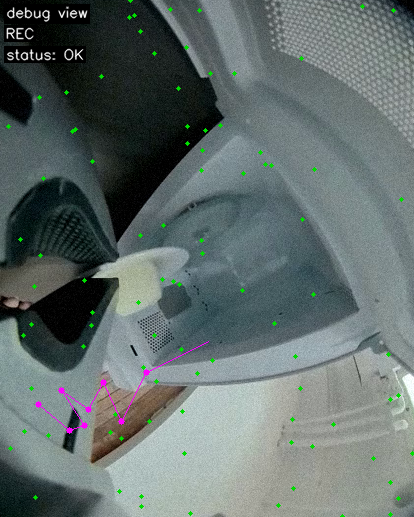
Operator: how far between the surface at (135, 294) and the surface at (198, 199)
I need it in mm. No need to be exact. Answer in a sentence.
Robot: Taking depth into account, the surface at (135, 294) and the surface at (198, 199) are 134 mm apart.
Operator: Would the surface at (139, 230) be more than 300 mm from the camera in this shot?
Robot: no
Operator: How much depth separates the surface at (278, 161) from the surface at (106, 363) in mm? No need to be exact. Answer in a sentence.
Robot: With the surface at (278, 161) set to zero depth, the surface at (106, 363) sits at 118 mm.
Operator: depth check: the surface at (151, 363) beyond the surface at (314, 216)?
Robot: yes
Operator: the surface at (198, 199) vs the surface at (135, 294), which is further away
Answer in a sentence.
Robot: Seen from the camera, of the surface at (198, 199) and the surface at (135, 294) the further one is the surface at (198, 199).
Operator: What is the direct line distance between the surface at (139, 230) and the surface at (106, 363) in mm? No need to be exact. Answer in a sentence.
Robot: Going straight from the surface at (139, 230) to the surface at (106, 363) covers 266 mm.
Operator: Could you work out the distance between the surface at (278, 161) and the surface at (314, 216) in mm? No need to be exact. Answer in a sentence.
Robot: Measured in 3D, the distance from the surface at (278, 161) to the surface at (314, 216) is 46 mm.
